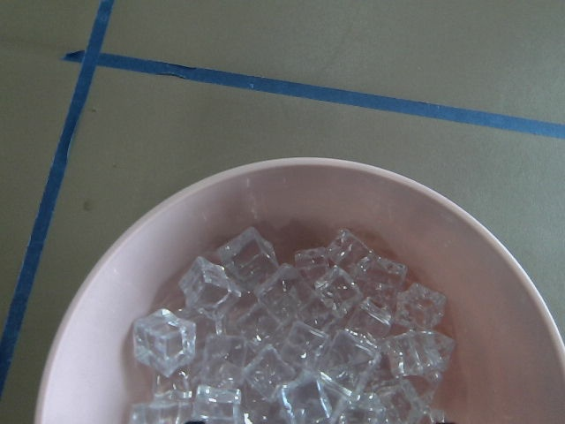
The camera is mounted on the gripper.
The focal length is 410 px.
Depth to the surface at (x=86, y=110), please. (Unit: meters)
Roughly 0.277 m.

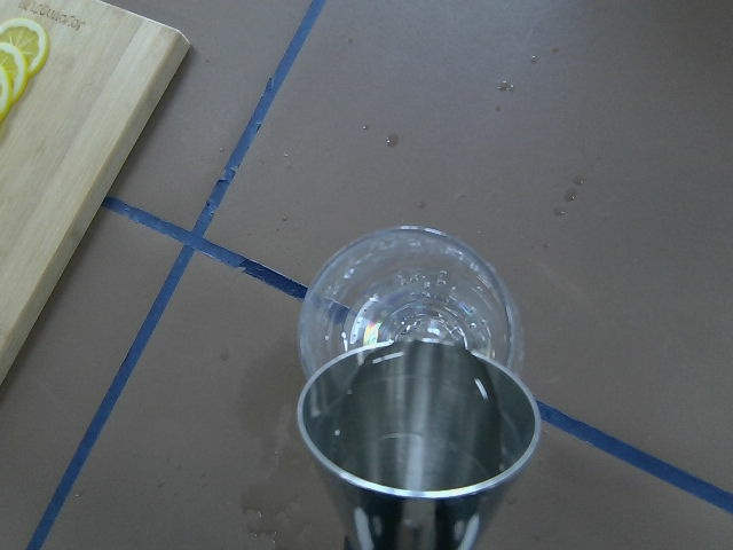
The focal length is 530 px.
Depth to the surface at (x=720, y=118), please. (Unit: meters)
Roughly 0.344 m.

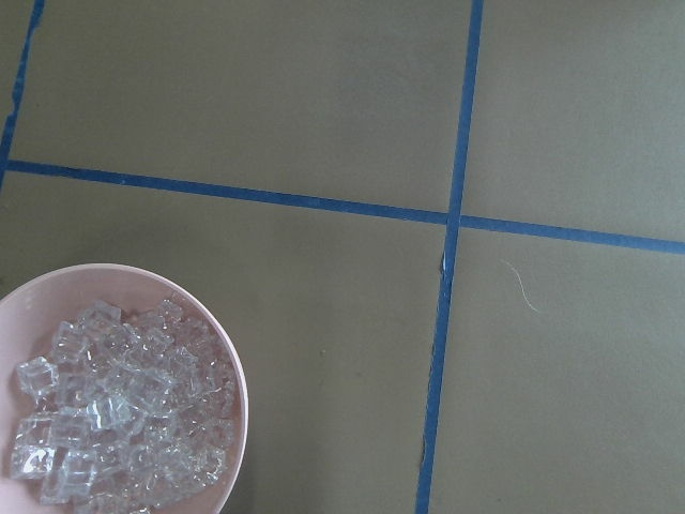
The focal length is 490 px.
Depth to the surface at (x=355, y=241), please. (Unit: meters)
Roughly 0.424 m.

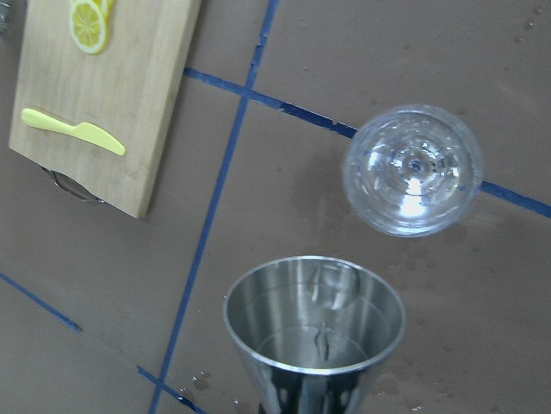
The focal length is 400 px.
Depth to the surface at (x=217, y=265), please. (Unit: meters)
Roughly 0.485 m.

